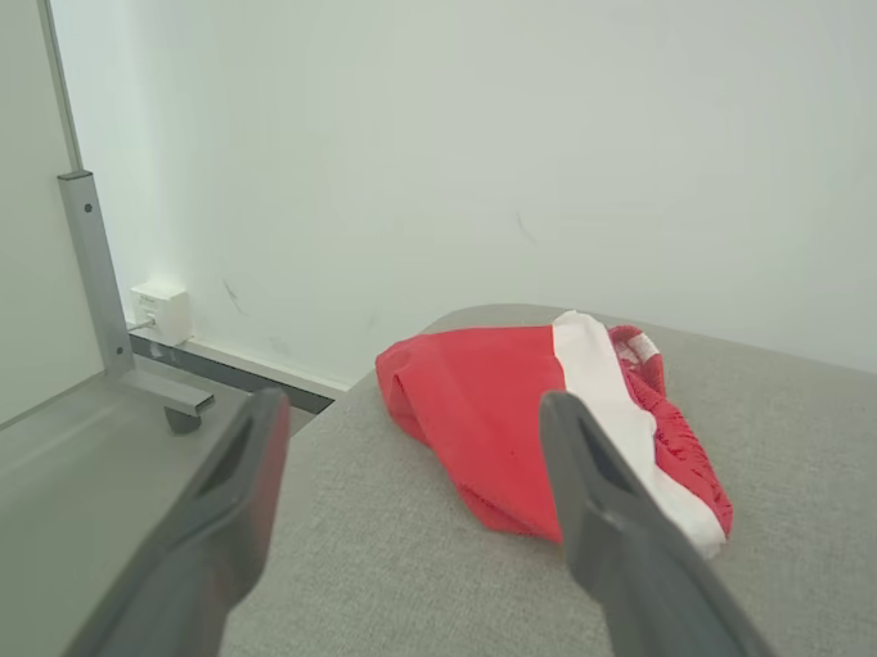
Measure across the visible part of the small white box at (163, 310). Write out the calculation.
Physical size ≈ 10.4 cm
Endpoints: (158, 283), (170, 344)
Apparent size = √((170 - 158)² + (344 - 283)²) = 62 px
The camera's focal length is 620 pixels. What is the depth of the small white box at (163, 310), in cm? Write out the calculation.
Distance from the camera = focal length × physical size / apparent size = 620 × 10.4 / 62 = 104.0 cm
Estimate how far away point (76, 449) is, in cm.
94.8
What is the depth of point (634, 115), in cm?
61.7
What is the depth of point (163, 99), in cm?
89.5
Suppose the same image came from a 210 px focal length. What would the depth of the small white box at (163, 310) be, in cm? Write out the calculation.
Distance from the camera = focal length × physical size / apparent size = 210 × 10.4 / 62 = 35.2 cm
